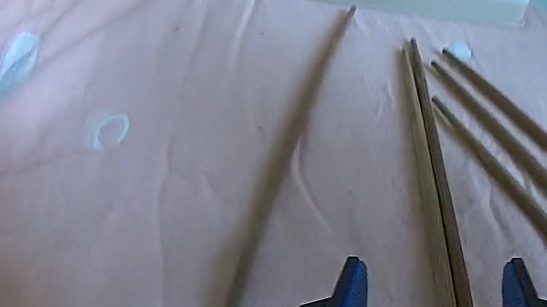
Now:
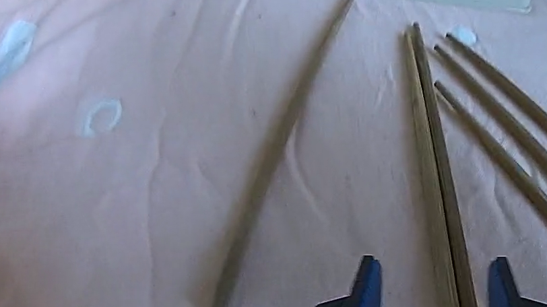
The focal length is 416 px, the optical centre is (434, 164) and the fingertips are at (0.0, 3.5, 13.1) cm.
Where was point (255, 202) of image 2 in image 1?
[262, 213]
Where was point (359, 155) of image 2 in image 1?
[360, 168]
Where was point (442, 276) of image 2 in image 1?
[440, 283]
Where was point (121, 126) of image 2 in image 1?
[129, 140]
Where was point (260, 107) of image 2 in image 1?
[265, 122]
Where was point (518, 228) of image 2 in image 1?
[512, 238]
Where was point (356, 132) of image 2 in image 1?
[357, 146]
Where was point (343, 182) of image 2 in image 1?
[346, 194]
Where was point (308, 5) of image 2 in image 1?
[309, 21]
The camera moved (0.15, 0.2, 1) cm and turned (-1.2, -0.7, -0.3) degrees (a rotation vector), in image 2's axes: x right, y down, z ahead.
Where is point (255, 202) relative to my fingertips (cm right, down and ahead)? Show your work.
In image 1: (262, 213)
Lens distortion: noticeable, but triangulation still works here
Corrected for the turn = (262, 213) rotated by (1.2, 0.7, 0.3) degrees = (268, 203)
Shift in x = 268 − 255 = 13 px
Pixels from centre = 268 − 434 = -166 px
Depth = (focal length × move right − pixels from centre × move ahead) / shift = (416 × 0.15 − (-166) × 1) / 13 = (62.4 − (-166)) / 13 = 228.4 / 13 = 17.6 cm
Right of the camera ≈ -8.1 cm
Down from the camera ≈ 1.7 cm
From the fingertips = (right, down, depth) − fingertips = (-8.1, 1.7, 17.6) − (0.0, 3.5, 13.1) = (-8.1, -1.8, 4.5) cm
Between the fingers? no
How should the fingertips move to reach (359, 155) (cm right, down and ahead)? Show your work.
In image 1: (360, 168)
Lens distortion: small
Corrected for the turn = (360, 168) rotated by (1.2, 0.7, 0.3) degrees = (365, 159)
Shift in x = 365 − 359 = 6 px, too small to triangulate
Depth by eye ≈ 19.5 cm
Right of the camera = (x − centre x) × depth / focal length = (359 − 434) × 19.5 / 416 = -3.5 cm
Down from the camera = (y − centre y) × depth / focal length = (155 − 164) × 19.5 / 416 = -0.4 cm
From the fingertips = (right, down, depth) − fingertips = (-3.5, -0.4, 19.5) − (0.0, 3.5, 13.1) = (-3.5, -3.9, 6.4) cm
Between the fingers? no
